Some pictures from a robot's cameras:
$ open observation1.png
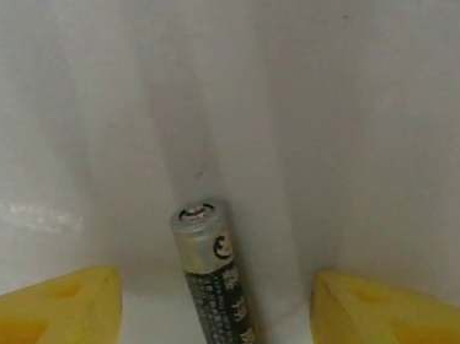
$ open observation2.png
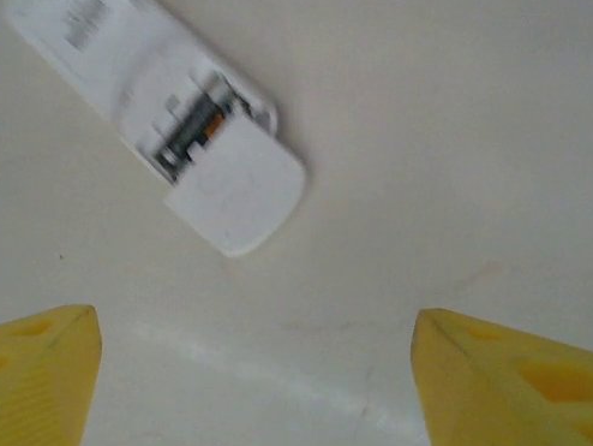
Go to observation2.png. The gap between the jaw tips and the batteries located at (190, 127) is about 113 mm.
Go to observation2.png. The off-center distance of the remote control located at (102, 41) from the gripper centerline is 67 mm left.
